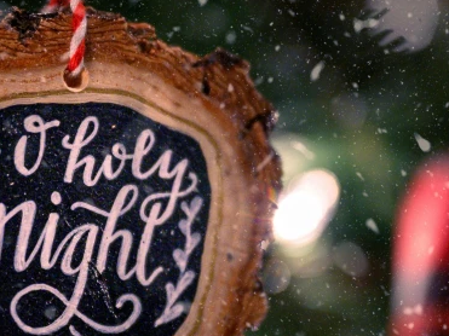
How much length does the glowing light bulb near (x=305, y=208) have?
1) 3 cm 2) 2 cm
=> 2)
Tell me how far into the scene the glowing light bulb near (x=305, y=208) sits, measured from the camera.
1) 24 cm 2) 41 cm
=> 1)
